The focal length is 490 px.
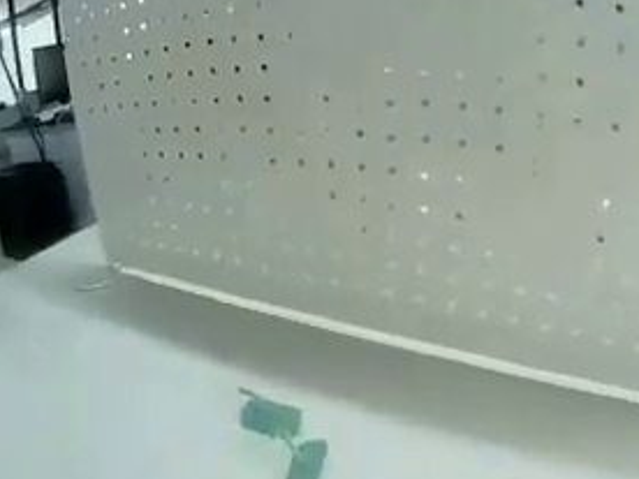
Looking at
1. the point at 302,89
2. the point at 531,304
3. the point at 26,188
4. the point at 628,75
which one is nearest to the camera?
the point at 628,75

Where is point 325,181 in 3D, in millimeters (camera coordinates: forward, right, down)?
(383, 5, -45)

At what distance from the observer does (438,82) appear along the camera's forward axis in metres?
0.310

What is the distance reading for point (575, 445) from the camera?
28.8 centimetres

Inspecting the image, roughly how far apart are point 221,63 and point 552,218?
0.920 feet

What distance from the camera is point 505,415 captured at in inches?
12.74

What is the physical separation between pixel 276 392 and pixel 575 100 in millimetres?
298

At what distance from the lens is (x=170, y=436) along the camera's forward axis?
0.320 metres

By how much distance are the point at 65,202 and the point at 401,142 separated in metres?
2.581

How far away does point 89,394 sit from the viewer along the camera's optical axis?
1.181 feet

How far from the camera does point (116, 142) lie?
0.480 m

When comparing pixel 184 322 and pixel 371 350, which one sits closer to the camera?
pixel 371 350

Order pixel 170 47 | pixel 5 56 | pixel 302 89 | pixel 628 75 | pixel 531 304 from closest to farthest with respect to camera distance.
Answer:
pixel 628 75, pixel 531 304, pixel 302 89, pixel 170 47, pixel 5 56

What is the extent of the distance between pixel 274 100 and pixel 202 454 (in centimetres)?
26.9

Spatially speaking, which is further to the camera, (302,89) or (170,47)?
(170,47)

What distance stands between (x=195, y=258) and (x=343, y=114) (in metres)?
0.227

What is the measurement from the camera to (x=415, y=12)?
297mm

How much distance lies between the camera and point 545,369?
1.142ft

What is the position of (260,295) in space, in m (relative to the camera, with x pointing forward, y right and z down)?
(0.465, -0.056, 0.053)

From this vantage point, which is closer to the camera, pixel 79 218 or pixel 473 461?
pixel 473 461

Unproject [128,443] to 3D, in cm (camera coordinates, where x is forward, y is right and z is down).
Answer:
(31.2, -13.7, 14.6)

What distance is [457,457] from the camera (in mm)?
292

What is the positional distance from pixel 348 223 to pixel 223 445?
0.193 m
